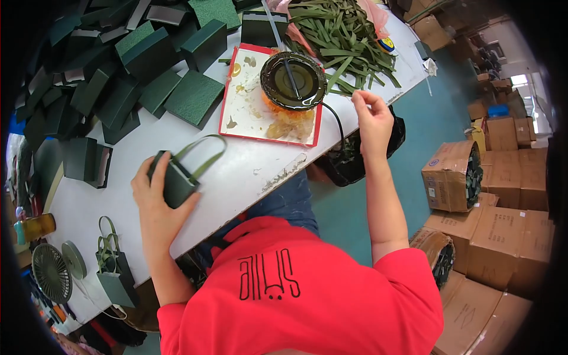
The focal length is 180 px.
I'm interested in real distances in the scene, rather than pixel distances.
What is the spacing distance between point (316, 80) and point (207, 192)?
0.952ft

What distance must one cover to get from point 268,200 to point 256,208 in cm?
5.1

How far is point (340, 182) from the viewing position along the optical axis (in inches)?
28.72

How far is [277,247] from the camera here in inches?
11.09

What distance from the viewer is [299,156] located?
1.205 ft

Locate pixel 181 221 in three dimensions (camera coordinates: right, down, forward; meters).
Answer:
(-0.168, 0.071, 0.261)

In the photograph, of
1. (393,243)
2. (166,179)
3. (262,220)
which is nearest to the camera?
(166,179)

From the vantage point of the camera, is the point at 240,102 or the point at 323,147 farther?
the point at 323,147

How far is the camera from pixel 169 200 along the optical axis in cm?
24.4

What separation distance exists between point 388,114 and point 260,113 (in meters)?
0.242

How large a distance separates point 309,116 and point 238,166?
0.541 ft

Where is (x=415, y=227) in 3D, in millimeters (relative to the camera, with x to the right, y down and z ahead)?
(1292, 485, 1382)

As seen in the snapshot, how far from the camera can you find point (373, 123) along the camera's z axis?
271 millimetres

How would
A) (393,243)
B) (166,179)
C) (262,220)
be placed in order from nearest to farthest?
(166,179), (393,243), (262,220)

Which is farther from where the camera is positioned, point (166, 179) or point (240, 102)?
point (240, 102)

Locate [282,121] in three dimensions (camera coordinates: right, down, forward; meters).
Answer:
(-0.002, -0.098, 0.308)

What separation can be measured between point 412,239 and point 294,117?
167.9cm

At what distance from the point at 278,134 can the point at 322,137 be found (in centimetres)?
10.4

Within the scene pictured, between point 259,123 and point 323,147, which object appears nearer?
point 259,123

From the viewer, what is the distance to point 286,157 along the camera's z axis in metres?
0.360

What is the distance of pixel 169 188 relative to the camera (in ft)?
0.802

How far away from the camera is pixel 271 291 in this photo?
0.203 meters

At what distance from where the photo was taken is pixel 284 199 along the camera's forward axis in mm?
486
